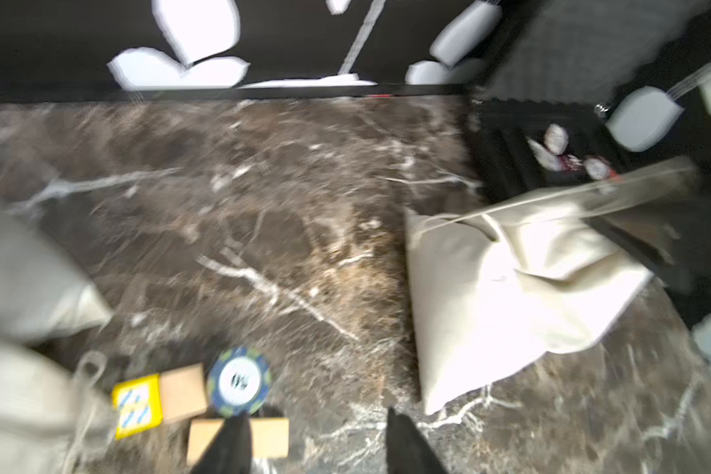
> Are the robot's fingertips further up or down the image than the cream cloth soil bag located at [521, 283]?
down
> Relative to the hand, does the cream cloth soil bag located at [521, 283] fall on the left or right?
right
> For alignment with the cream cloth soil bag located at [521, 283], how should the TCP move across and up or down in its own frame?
184 mm right; 79 mm down
